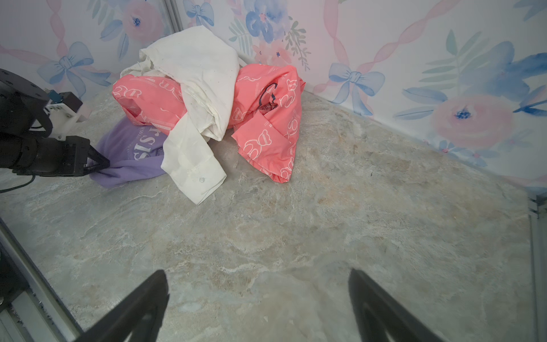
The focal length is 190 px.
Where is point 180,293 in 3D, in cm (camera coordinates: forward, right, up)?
(33.5, -13.7, -20.1)

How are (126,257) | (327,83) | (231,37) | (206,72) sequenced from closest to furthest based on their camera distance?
(126,257), (206,72), (327,83), (231,37)

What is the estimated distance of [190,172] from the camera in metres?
0.432

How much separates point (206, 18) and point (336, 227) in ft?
2.454

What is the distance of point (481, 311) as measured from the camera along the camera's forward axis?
0.324 metres

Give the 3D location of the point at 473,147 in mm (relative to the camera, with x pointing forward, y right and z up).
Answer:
(468, 525, 52)

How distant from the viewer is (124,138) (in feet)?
1.514

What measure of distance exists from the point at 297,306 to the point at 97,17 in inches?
34.27

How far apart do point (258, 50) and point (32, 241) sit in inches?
28.32

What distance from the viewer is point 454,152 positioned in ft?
1.634

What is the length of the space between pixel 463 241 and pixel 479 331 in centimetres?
13.9

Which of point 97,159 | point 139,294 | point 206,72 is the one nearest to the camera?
point 139,294

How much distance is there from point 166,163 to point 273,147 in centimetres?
24.3

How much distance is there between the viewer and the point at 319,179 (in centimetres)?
44.6

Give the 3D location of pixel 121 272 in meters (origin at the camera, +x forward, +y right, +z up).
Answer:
(0.350, -0.251, -0.175)

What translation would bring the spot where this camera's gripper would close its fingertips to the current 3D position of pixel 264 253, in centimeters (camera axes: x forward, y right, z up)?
(27.3, 1.0, -9.8)

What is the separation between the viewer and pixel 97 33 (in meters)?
0.578

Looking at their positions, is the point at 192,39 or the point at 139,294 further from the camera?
the point at 192,39

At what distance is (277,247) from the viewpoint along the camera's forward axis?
37.3 centimetres

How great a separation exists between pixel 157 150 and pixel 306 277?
1.362ft

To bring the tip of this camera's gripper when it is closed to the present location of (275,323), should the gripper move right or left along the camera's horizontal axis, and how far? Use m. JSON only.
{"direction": "right", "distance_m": 0.029}

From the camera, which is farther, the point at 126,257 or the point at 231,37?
the point at 231,37

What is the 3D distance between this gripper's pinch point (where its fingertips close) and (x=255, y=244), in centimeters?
29.4

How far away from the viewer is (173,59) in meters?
0.579

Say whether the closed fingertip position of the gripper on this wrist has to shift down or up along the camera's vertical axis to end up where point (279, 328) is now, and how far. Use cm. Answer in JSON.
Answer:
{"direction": "down", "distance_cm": 19.1}

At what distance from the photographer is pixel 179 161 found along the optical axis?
0.431 m
